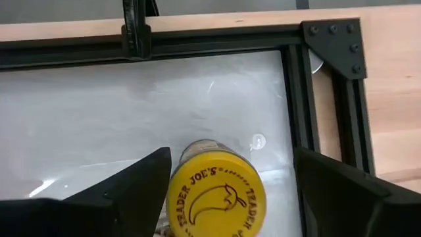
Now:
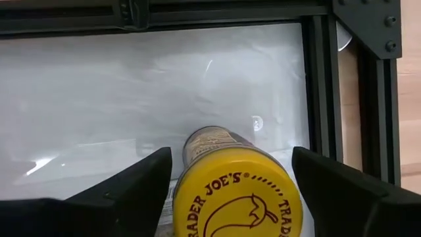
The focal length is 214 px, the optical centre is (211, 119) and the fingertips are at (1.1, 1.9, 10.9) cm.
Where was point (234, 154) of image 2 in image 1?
[212, 154]
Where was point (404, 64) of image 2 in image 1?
[372, 84]
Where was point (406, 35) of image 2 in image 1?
[370, 59]
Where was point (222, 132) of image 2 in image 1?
[211, 143]
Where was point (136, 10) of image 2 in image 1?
[140, 45]
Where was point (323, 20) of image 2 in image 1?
[297, 48]
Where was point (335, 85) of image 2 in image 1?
[311, 102]
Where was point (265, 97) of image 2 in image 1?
[253, 113]
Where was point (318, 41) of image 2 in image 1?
[294, 65]
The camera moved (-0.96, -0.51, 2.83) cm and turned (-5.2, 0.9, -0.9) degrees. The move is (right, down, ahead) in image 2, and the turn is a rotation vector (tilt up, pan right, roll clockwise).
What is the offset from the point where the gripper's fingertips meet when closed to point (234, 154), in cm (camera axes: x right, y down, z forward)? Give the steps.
In image 1: (212, 154)
Lens distortion: small
Corrected for the turn = (212, 154) rotated by (5.2, -0.9, 0.9) degrees = (208, 134)
Shift in x = 208 - 234 = -26 px
Pixels from centre = 208 - 211 = -3 px
Depth = (focal length * move right - pixels from centre * move ahead) / shift = (214 * (-0.96) - (-3) * 2.83) / (-26) = (-205.44 - (-8.49)) / (-26) = -196.95 / (-26) = 7.6 cm
Right of the camera = (x - centre x) * depth / focal length = (234 - 211) * 7.6 / 214 = 0.8 cm
Down from the camera = (y - centre y) * depth / focal length = (154 - 119) * 7.6 / 214 = 1.2 cm
From the fingertips = (right, down, depth) - fingertips = (0.8, 1.2, 7.6) - (1.1, 1.9, 10.9) = (-0.3, -0.7, -3.3) cm
If I closed now, would that point be between the fingertips? maybe
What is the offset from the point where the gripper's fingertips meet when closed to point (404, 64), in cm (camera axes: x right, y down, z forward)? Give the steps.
In image 1: (372, 84)
Lens distortion: small
Corrected for the turn = (372, 84) rotated by (5.2, -0.9, 0.9) degrees = (370, 67)
Shift in x = 370 - 404 = -34 px
Pixels from centre = 370 - 211 = 159 px
Depth = (focal length * move right - pixels from centre * move ahead) / shift = (214 * (-0.96) - 159 * 2.83) / (-34) = (-205.44 - 449.97) / (-34) = -655.41 / (-34) = 19.3 cm
Right of the camera ≈ 17.6 cm
Down from the camera ≈ -5.0 cm
From the fingertips = (right, down, depth) - fingertips = (17.6, -5.0, 19.3) - (1.1, 1.9, 10.9) = (16.5, -6.9, 8.4) cm
If I closed now, would that point be between the fingertips? no
